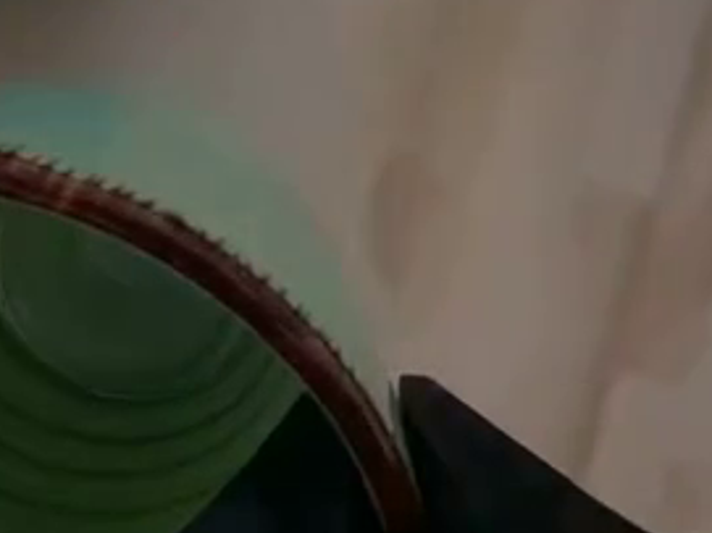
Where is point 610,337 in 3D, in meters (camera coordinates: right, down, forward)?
(0.119, 0.033, 0.406)

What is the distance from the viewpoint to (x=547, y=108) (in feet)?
1.297

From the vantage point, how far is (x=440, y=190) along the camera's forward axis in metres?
0.377

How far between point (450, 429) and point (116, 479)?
7.2cm

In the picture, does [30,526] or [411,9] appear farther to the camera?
[411,9]

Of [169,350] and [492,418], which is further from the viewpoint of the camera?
[492,418]

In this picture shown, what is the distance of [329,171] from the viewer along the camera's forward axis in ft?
1.177

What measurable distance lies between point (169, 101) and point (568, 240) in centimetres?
19.1

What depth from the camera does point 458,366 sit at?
37.9 cm

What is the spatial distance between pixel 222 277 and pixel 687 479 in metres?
0.405

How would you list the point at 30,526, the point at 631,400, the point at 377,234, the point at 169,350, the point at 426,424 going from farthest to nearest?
the point at 631,400
the point at 377,234
the point at 169,350
the point at 30,526
the point at 426,424

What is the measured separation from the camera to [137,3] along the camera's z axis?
331 millimetres

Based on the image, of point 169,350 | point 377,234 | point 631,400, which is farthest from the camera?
point 631,400

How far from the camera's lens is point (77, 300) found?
0.152 meters

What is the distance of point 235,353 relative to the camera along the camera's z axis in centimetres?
14.7

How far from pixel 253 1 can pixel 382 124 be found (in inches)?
2.92

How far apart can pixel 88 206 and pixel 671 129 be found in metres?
0.397

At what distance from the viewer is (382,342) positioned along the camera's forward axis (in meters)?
0.366

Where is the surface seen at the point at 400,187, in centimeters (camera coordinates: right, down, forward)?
(1.8, -3.4, 37.0)

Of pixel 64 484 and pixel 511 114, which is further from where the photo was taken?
pixel 511 114

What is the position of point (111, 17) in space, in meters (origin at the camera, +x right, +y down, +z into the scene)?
(-0.096, -0.097, 0.327)

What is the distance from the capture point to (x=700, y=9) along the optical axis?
42.5 cm

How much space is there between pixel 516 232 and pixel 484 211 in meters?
0.018
